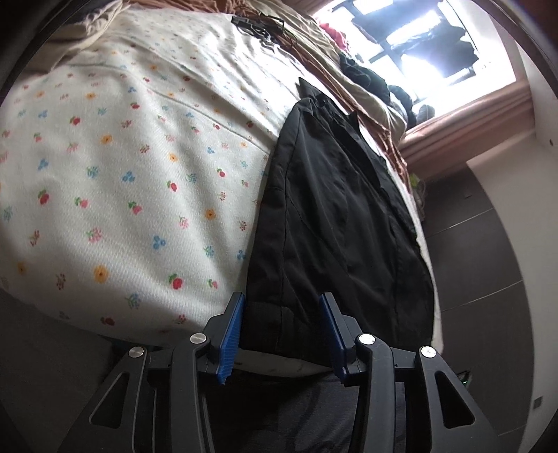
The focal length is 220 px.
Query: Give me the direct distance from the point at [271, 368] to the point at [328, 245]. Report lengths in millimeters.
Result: 112
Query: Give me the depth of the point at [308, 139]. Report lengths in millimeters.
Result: 260
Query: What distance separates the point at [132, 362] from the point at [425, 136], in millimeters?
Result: 1997
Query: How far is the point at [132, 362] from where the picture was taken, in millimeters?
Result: 52
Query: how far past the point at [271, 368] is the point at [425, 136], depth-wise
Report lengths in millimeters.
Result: 1182
